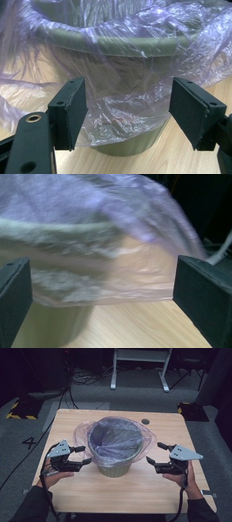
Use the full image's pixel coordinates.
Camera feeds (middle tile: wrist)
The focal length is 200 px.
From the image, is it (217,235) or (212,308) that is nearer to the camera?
(212,308)

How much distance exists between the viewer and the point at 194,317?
9.0 cm

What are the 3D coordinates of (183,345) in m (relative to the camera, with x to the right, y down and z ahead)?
(0.098, 0.127, 0.327)

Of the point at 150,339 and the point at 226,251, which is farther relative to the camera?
the point at 226,251

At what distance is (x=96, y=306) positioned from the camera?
33.7 cm

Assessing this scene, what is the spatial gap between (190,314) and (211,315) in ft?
0.041

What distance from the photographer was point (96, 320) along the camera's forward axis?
316 mm

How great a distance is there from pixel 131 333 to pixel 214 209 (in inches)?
61.64

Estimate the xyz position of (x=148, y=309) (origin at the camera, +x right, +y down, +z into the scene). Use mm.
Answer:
(54, 83, 365)

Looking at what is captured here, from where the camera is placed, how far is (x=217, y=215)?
1736mm

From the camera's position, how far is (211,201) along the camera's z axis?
1.649m

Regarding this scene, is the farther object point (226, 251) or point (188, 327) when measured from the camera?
point (226, 251)

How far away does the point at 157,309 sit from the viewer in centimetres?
37.0

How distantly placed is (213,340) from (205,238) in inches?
84.41

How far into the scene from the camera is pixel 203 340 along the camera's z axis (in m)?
0.346

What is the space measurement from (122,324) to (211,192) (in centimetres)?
163.3

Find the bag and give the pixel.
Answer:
(42, 233)

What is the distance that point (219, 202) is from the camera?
62.39 inches
